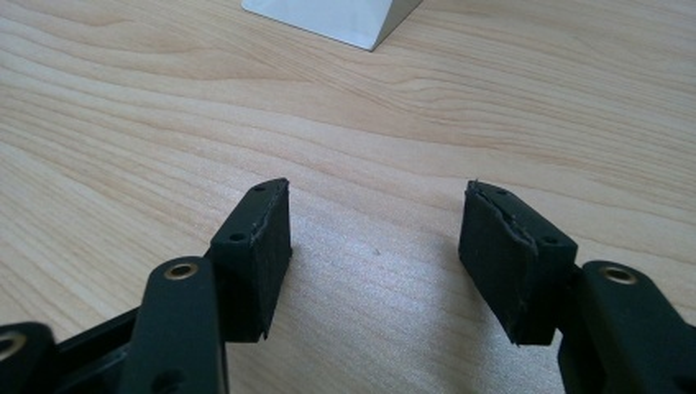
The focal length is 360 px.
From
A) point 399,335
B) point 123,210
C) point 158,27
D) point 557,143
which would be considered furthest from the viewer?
point 158,27

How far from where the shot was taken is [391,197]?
11.9 cm

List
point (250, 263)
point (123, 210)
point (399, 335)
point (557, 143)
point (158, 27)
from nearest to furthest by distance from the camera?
point (250, 263), point (399, 335), point (123, 210), point (557, 143), point (158, 27)

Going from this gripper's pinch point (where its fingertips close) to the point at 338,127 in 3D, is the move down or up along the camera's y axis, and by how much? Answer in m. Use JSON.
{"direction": "up", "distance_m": 0.033}

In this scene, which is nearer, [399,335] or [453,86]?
[399,335]

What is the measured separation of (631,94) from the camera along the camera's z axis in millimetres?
152

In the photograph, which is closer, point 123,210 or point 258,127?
point 123,210

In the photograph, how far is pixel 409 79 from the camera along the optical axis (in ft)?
0.510

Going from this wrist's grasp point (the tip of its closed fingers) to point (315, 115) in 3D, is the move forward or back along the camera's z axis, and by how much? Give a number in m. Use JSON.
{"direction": "forward", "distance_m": 0.029}

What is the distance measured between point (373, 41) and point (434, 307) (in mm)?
125

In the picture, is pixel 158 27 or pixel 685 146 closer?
pixel 685 146

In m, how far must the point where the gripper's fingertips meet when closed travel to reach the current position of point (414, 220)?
0.013

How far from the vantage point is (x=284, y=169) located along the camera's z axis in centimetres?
12.5

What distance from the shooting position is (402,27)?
18.0cm

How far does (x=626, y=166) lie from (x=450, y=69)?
0.078 meters

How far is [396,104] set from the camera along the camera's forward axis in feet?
0.480

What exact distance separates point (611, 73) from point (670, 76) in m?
0.026

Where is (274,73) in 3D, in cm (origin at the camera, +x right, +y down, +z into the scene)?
(-3.2, -5.5, 15.7)

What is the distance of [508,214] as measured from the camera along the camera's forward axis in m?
0.074

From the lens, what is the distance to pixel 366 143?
0.133 metres

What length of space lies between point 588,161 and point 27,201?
194 millimetres

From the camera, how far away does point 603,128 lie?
0.140 meters

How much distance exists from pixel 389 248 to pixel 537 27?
15.3 cm

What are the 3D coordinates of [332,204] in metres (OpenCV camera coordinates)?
(-0.005, 0.003, 0.117)

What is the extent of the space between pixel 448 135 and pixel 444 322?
7.2 cm

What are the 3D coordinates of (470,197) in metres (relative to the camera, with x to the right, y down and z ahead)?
(0.030, 0.000, 0.086)

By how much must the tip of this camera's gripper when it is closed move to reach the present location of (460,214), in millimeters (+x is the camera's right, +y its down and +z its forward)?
(28, -1, 3)
